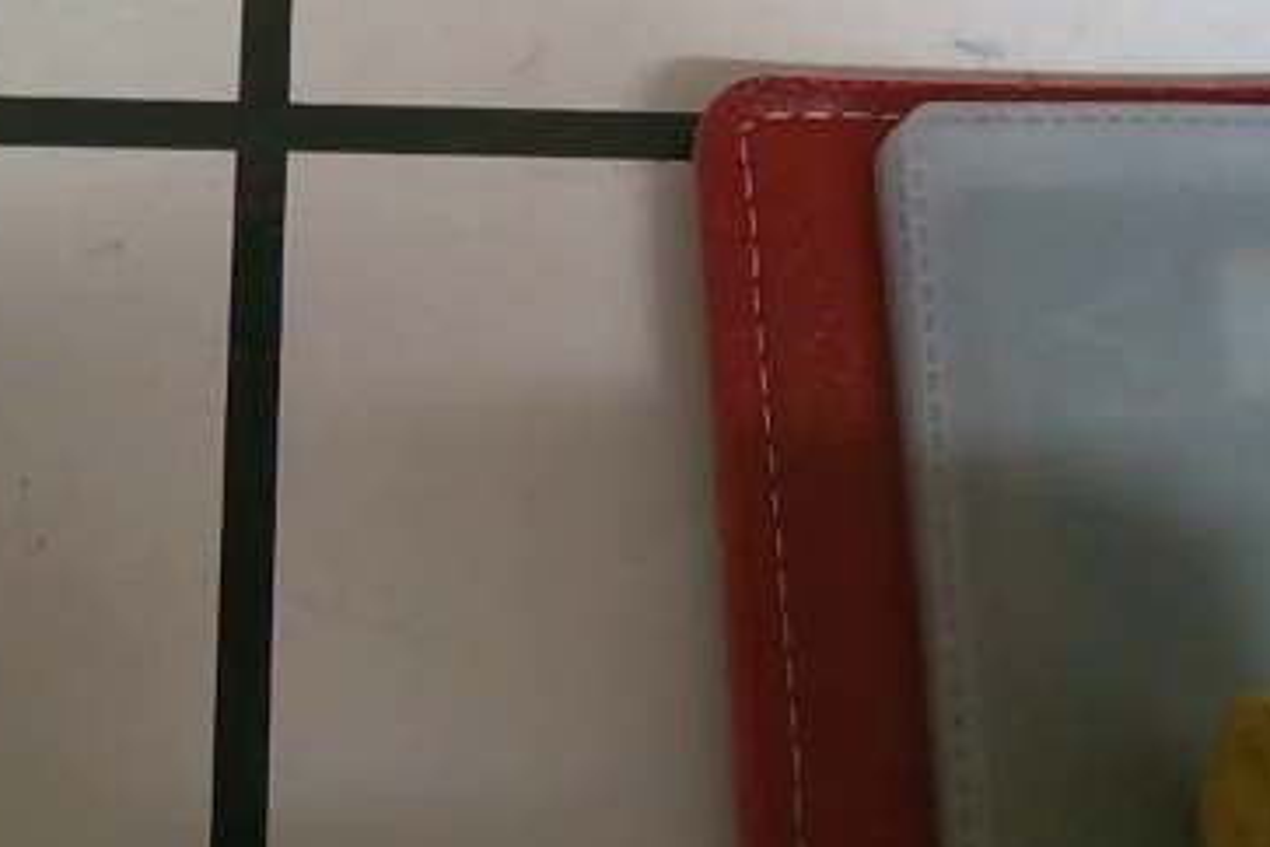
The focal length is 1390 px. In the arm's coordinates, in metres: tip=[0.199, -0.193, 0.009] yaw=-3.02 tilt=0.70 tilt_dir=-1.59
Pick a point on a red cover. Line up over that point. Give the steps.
Red cover: pixel (823, 614)
Spot straight below the gripper: (510, 749)
Offset right in the image ≈ 0.021 m
Offset up in the image ≈ 0.009 m
Image right, in the arm's axes = (cos(yaw), sin(yaw)) = (cos(-3.02), sin(-3.02)) = (-0.993, -0.121)
Image up, in the arm's axes = (-sin(yaw), cos(yaw)) = (0.121, -0.993)
Move = offset right × image right + offset up × image up = 0.021 × (-0.993, -0.121) + 0.009 × (0.121, -0.993) = (-0.020, -0.011) m
New position = tip + move = (0.199, -0.193) + (-0.020, -0.011) = (0.179, -0.204) m
Distance to move = √((-0.020)² + (-0.011)²) = 0.023 m
Lined up before moving (within 0.02 m)? 0.023 ≥ 0.02, so no
